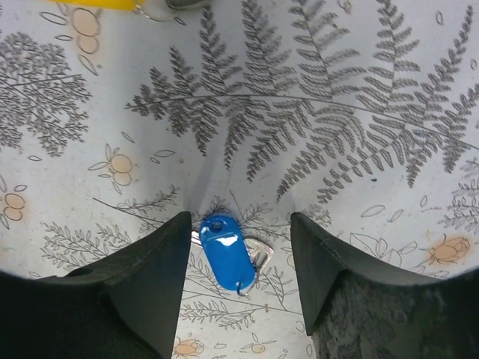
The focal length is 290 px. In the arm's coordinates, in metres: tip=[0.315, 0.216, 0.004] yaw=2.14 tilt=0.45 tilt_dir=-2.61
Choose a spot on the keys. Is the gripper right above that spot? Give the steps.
Keys: at (227, 262)
Spot straight below the gripper: (240, 216)
Error right in the picture: about -0.007 m
Error up in the picture: about -0.024 m
Picture right, in the arm's axes = (cos(yaw), sin(yaw)) = (cos(2.14), sin(2.14)) = (-0.539, 0.842)
Picture up, in the arm's axes = (-sin(yaw), cos(yaw)) = (-0.842, -0.539)
Move = error right * picture right + error up * picture up = -0.007 * (-0.539, 0.842) + (-0.024) * (-0.842, -0.539) = (0.024, 0.007) m
Goal = tip + move = (0.315, 0.216) + (0.024, 0.007) = (0.339, 0.223) m
Length of the move = sqrt(0.024^2 + 0.007^2) = 0.025 m
Lined up (within 0.02 m)? 0.025 >= 0.02, so no
